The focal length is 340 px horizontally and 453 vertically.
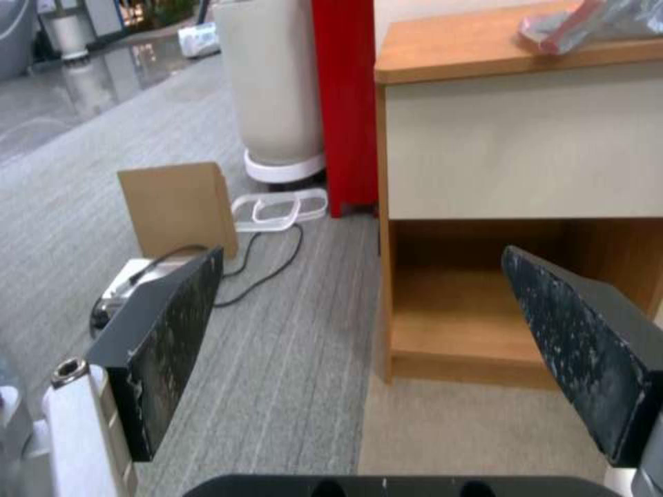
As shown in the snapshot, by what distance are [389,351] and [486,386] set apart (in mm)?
184

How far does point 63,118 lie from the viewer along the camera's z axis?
8.423 feet

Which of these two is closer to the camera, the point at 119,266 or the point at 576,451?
the point at 576,451

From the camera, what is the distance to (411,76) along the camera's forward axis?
1.300ft

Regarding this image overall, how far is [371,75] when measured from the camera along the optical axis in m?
0.89

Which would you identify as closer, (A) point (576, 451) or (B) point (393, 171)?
(B) point (393, 171)

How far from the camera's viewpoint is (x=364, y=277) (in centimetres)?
86.8

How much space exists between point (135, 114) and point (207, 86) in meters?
0.59

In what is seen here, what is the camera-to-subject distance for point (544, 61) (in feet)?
1.19

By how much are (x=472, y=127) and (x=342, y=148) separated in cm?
60.0

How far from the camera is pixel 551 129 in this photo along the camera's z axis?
0.40 metres

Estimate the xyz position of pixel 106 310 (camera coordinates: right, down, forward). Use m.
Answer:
(-0.585, 0.123, 0.873)

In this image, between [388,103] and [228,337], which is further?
[228,337]

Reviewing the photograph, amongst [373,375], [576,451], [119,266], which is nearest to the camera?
[576,451]

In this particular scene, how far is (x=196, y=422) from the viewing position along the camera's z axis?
633 millimetres

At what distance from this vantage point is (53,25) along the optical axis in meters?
4.26

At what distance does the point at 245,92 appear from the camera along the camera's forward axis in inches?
41.65

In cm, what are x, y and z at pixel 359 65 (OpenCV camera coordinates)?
(7.4, -36.1, 88.6)

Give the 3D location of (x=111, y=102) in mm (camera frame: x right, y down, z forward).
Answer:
(-1811, -900, 2762)

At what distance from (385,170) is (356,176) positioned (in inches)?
22.44

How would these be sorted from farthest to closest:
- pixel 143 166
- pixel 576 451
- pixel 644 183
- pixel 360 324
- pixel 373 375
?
pixel 143 166, pixel 360 324, pixel 373 375, pixel 576 451, pixel 644 183

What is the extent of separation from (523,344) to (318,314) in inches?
16.70

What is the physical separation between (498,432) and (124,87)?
12.086 feet
